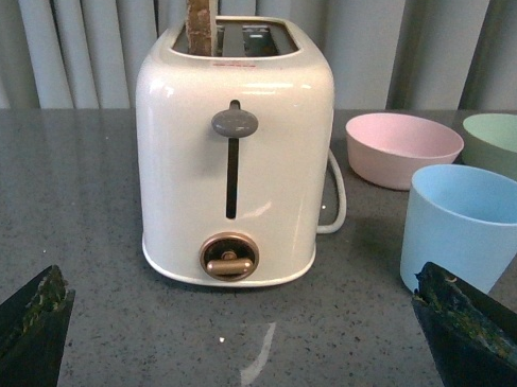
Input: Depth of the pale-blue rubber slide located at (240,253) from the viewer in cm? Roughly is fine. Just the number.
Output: not found
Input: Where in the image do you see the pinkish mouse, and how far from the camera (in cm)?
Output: not found
